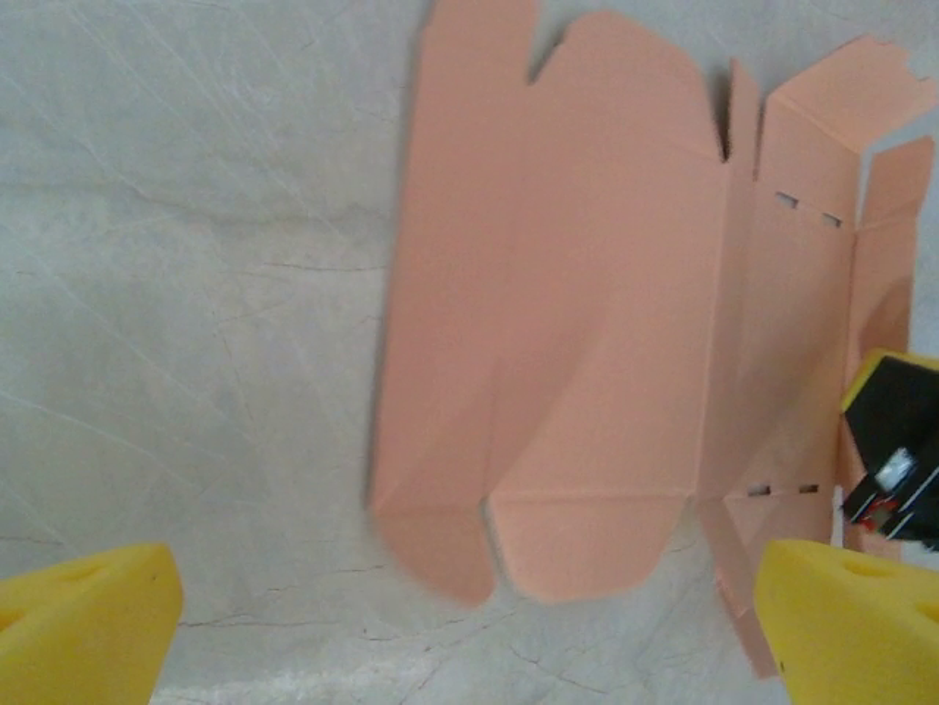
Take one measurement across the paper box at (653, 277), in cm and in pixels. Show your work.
Physical size ≈ 22.7 cm
Edge pixels: (614, 592), (682, 51)
Apparent size = √((682 - 614)² + (592 - 51)²) = 545 px
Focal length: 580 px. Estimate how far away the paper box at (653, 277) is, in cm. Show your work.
Depth = focal length · physical size / apparent size = 580 · 22.7 / 545 = 24.2 cm
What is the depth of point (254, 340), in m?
0.155
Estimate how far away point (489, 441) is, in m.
0.197
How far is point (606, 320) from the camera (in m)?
0.220
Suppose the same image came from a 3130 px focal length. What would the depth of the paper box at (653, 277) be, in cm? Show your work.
Depth = focal length · physical size / apparent size = 3130 · 22.7 / 545 = 130.4 cm
